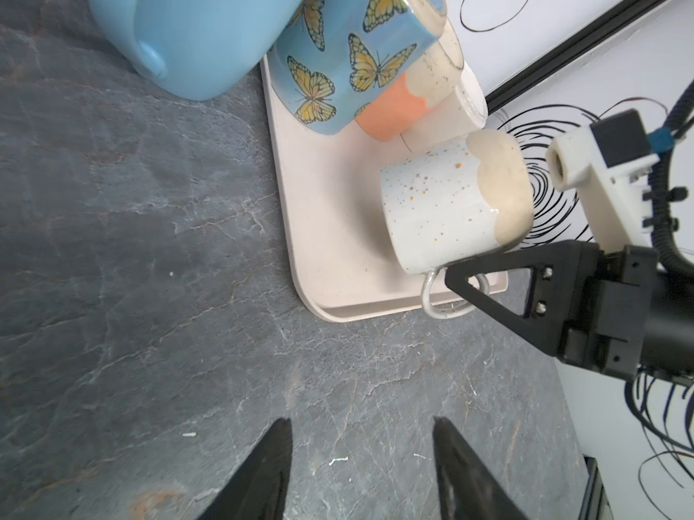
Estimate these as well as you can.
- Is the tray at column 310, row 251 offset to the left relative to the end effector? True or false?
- True
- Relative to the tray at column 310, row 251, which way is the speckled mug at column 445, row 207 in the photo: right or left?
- Right
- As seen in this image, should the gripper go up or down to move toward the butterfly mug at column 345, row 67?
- Up
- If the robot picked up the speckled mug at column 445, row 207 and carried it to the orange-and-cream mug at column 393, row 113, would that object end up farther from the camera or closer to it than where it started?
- Farther
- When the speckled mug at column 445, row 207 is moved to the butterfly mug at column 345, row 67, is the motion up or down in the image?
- Up
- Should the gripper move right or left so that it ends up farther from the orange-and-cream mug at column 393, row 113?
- Left
